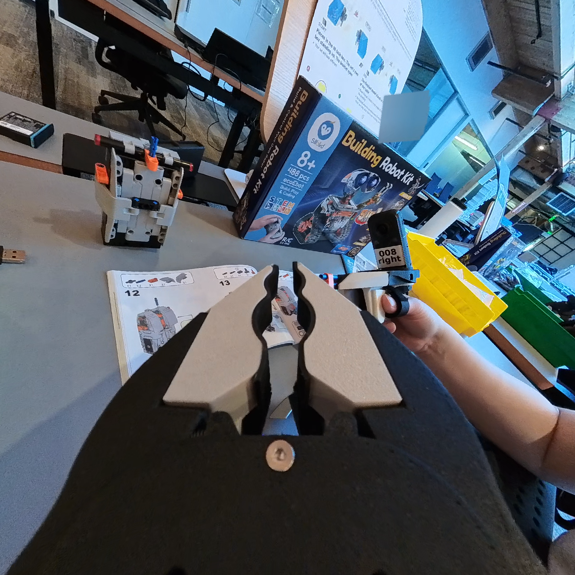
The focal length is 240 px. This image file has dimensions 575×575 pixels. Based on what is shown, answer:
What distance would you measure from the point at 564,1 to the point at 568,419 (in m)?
5.662

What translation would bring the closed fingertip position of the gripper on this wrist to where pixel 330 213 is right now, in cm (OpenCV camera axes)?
(7.8, -11.9, 28.5)

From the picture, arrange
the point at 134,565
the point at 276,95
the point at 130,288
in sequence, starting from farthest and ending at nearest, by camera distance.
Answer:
the point at 276,95
the point at 130,288
the point at 134,565

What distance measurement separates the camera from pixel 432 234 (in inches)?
39.74

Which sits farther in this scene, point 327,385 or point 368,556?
point 327,385

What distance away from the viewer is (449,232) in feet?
13.841

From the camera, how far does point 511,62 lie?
496.0cm

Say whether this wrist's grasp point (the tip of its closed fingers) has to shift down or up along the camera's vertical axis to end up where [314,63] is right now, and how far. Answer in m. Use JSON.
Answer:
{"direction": "up", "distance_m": 0.316}

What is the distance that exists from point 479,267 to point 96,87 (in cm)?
319.1

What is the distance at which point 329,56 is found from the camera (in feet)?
1.202

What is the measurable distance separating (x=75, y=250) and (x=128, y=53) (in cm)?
207.4

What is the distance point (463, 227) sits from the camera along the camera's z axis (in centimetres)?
432.2

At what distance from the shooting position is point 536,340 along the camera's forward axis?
0.829m

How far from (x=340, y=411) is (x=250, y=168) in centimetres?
249.5

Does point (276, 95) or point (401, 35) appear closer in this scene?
point (276, 95)

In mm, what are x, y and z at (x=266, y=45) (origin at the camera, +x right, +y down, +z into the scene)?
(-315, -3653, 3648)

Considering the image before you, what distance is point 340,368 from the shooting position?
0.073 m

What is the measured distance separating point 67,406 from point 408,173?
53.5 centimetres

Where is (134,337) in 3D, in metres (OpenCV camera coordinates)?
(-0.136, 0.045, 0.215)

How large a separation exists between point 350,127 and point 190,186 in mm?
285

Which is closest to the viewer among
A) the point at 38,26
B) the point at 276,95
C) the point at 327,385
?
the point at 327,385

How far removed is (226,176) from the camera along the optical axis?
540 millimetres

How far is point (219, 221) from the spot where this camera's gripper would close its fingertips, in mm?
297

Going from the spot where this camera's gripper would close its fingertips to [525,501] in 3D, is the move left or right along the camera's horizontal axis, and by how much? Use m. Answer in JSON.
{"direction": "right", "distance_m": 0.300}

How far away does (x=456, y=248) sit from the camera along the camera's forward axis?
1.435 meters

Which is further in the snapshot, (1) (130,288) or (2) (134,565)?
(1) (130,288)

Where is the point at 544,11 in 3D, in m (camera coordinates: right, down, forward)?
(3.970, -4.266, 3.734)
